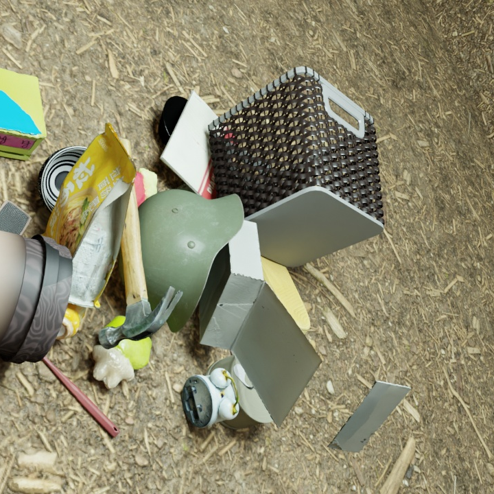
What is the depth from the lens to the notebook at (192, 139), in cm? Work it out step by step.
Opposite edges: (194, 91), (191, 189)
Real span across the view: about 19.2 cm
Apparent span = sqrt((194 - 191)^2 + (189 - 91)^2) = 98 px
Focal length: about 630 px
Depth = focal length * real span / apparent span = 630 * 19.2 / 98 = 123.4 cm
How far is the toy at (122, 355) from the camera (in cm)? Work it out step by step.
Opposite edges: (150, 337), (107, 388)
Real span across the view: about 10.2 cm
Apparent span = sqrt((150 - 107)^2 + (388 - 337)^2) = 67 px
Depth = focal length * real span / apparent span = 630 * 10.2 / 67 = 95.9 cm
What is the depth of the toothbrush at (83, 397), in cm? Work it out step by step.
Opposite edges: (43, 358), (117, 435)
Real span across the view: about 15.5 cm
Apparent span = sqrt((117 - 43)^2 + (435 - 358)^2) = 107 px
Depth = focal length * real span / apparent span = 630 * 15.5 / 107 = 91.3 cm
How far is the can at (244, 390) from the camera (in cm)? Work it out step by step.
Opposite edges: (214, 362), (250, 427)
Real span across the view: about 12.7 cm
Apparent span = sqrt((250 - 214)^2 + (427 - 362)^2) = 74 px
Depth = focal length * real span / apparent span = 630 * 12.7 / 74 = 108.1 cm
